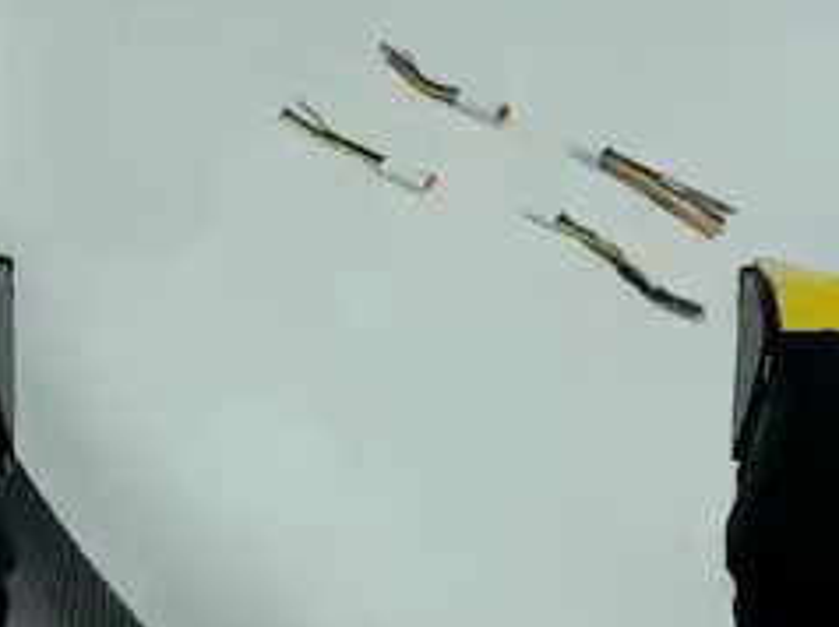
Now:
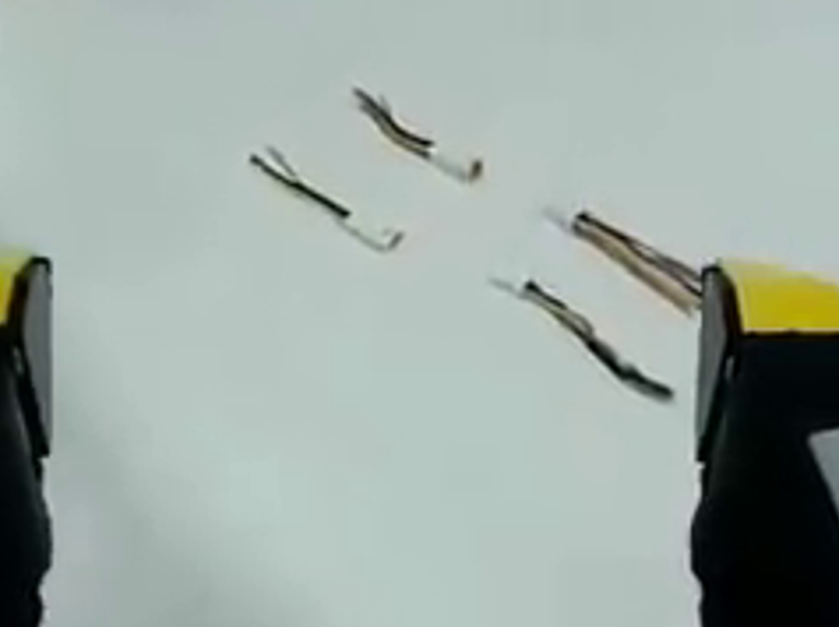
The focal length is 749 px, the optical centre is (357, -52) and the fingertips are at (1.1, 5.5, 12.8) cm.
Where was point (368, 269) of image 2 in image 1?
[402, 210]
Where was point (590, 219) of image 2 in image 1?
[616, 155]
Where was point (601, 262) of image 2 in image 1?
[628, 195]
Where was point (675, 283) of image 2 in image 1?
[700, 213]
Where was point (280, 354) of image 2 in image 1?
[323, 292]
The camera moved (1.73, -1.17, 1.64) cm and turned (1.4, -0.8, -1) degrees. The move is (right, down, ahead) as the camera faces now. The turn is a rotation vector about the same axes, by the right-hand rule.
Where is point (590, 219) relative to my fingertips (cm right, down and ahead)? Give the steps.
Same point in image 1: (616, 155)
Lens distortion: too large to triangulate
Depth: about 28.5 cm
Right of the camera: about 9.6 cm
Down from the camera: about 11.2 cm
Offset = (right, down, depth) - fingertips = (9.6, 11.2, 28.5) - (1.1, 5.5, 12.8) = (8.5, 5.7, 15.7) cm
Between the fingers? no
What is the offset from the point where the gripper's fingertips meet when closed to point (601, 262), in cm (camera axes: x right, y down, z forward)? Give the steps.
Same point in image 1: (628, 195)
Lens distortion: too large to triangulate
Depth: about 26.8 cm
Right of the camera: about 9.7 cm
Down from the camera: about 12.5 cm
Offset = (right, down, depth) - fingertips = (9.7, 12.5, 26.8) - (1.1, 5.5, 12.8) = (8.6, 7.0, 14.0) cm
Between the fingers? no
